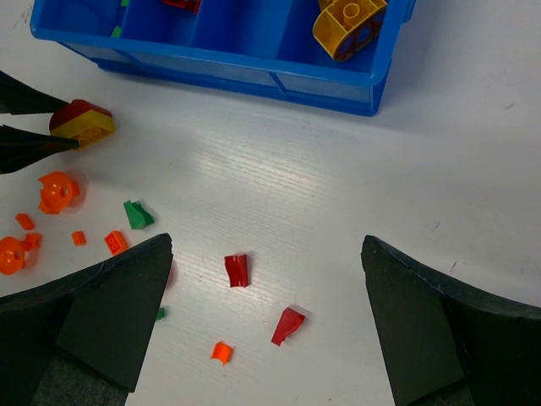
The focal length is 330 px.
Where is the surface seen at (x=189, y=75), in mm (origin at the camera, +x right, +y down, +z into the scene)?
(-90, -130, 341)

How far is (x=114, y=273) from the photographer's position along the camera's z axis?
10.0 centimetres

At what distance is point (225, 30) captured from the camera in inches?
13.03

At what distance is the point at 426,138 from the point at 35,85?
1.585 ft

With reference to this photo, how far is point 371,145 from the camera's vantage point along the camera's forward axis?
1.003 ft

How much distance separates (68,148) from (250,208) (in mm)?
224

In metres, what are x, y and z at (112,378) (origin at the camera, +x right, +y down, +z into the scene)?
(-0.049, 0.053, 0.098)

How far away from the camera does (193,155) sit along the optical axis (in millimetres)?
359

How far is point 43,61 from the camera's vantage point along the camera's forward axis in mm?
433

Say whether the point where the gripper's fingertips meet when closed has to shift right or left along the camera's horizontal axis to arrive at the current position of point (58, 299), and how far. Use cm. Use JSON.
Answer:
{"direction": "left", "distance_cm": 4.6}

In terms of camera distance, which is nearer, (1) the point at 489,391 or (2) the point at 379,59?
(1) the point at 489,391

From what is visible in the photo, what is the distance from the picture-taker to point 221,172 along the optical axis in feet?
1.142

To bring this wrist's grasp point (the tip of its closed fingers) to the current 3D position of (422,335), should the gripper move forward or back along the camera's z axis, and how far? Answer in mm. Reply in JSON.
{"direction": "back", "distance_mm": 63}

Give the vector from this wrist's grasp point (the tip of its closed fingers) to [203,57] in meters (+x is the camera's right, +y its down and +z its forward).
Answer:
(-0.053, -0.133, 0.113)

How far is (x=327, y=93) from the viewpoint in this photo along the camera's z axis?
28.0cm

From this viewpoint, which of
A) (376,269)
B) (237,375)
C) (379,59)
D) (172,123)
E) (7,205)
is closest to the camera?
(376,269)

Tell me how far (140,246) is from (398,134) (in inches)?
9.84

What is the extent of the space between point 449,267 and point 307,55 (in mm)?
231

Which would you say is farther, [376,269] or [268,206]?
[268,206]

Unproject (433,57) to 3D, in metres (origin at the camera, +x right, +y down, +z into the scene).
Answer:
(0.140, -0.129, 0.295)

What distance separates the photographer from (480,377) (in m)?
0.063

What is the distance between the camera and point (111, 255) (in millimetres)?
382

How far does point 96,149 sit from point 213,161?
159mm

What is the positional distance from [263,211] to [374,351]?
16.3cm

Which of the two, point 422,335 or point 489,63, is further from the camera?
point 489,63

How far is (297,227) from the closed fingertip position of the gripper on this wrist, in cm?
17.4

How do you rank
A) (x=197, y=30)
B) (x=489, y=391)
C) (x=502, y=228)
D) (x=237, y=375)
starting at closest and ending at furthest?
1. (x=489, y=391)
2. (x=502, y=228)
3. (x=197, y=30)
4. (x=237, y=375)
